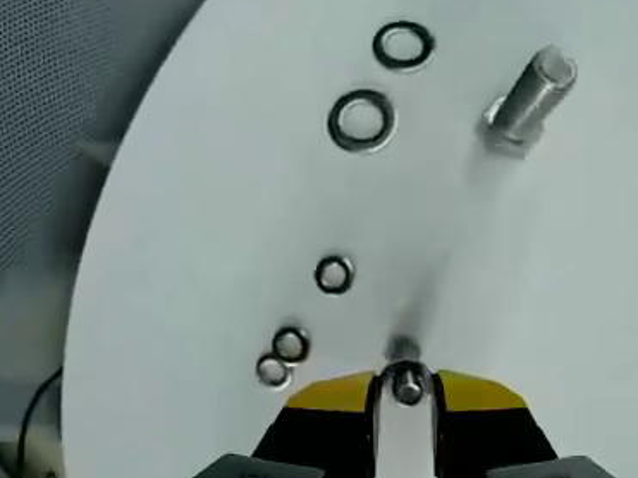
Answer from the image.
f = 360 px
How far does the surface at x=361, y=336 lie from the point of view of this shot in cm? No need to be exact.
17 cm
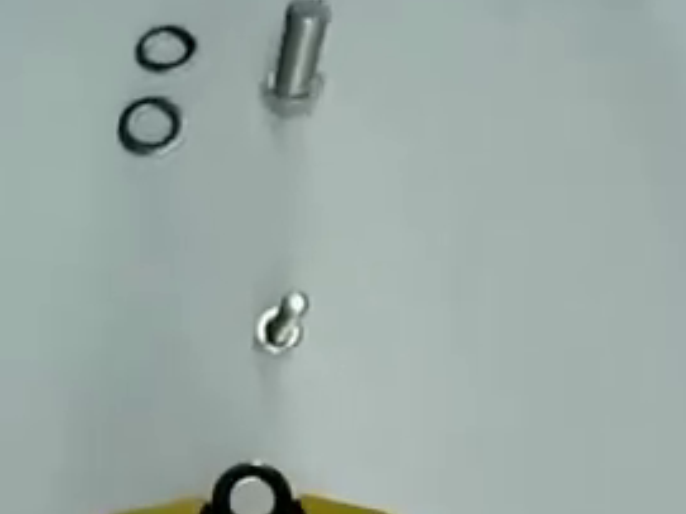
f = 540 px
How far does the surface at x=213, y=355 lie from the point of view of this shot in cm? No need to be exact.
23 cm
